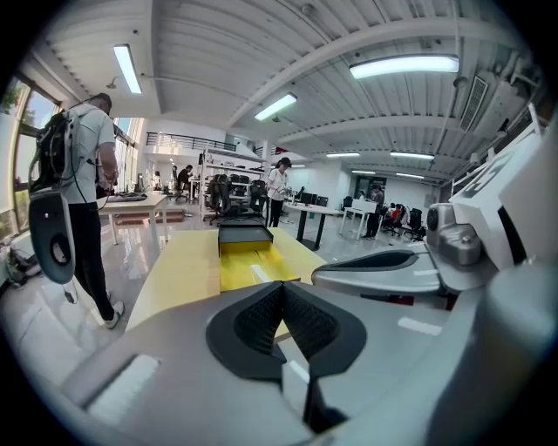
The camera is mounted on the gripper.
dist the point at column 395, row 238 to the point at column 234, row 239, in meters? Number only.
9.063
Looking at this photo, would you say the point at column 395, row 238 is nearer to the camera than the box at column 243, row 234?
nope
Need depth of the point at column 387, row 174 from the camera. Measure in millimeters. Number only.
8016
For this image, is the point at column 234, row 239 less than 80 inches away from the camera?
yep
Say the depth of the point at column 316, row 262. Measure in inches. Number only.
32.3
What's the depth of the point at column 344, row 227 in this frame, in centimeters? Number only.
687.9
